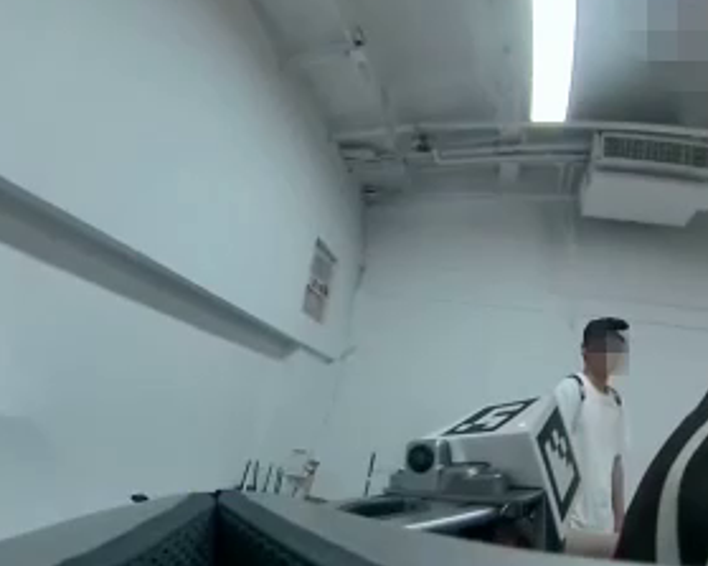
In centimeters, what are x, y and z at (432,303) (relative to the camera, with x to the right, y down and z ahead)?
(63.4, 15.8, 321.8)

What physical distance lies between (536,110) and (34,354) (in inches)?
104.18

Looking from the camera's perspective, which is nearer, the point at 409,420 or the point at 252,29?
the point at 252,29

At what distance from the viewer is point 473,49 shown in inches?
89.24

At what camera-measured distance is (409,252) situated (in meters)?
3.424

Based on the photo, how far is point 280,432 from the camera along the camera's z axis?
2613 mm

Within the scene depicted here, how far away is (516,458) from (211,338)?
1.910 metres

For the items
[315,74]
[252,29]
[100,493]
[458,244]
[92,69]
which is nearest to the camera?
[92,69]

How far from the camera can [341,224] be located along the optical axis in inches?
122.81

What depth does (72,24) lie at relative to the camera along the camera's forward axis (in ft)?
2.946

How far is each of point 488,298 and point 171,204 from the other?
2.512 m

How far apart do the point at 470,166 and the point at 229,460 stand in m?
2.984

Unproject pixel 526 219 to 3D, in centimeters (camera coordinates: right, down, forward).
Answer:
(143.6, -52.2, 328.2)

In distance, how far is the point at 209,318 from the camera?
1.874 meters

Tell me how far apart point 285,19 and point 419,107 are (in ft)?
3.773

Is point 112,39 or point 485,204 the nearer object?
point 112,39

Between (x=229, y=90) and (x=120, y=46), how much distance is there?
663mm

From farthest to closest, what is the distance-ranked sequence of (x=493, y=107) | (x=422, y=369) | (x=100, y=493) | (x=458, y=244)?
(x=458, y=244) → (x=422, y=369) → (x=493, y=107) → (x=100, y=493)

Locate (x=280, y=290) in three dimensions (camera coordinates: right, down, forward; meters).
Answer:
(-0.429, 0.042, 2.258)

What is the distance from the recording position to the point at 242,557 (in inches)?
3.27

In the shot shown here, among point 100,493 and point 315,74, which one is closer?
point 100,493

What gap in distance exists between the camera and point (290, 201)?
2333 mm

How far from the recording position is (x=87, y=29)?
95.6cm
